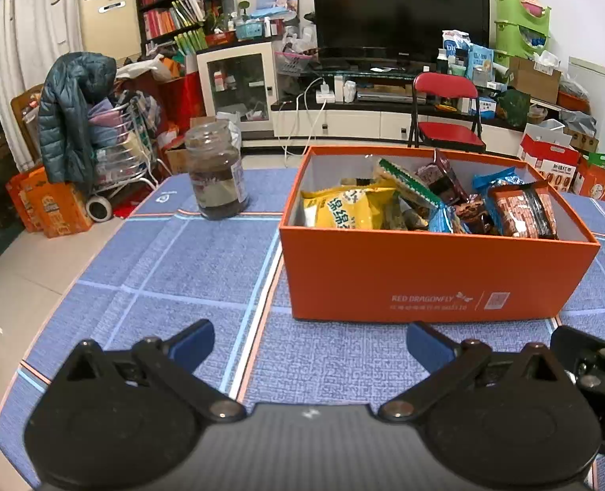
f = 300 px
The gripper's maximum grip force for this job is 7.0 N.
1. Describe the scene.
An open orange box full of packaged snacks sits on a table with a blue striped cloth, near a glass jar. Behind it is a cluttered room with a television, a red chair, shelves and a cart with a dark jacket on it. Black gripper parts are visible along the bottom edge.
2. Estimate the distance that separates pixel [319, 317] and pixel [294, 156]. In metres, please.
Approximately 1.439 m.
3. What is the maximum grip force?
The maximum grip force is 7.0 N.
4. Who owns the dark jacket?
I can't tell from the photo who owns it.
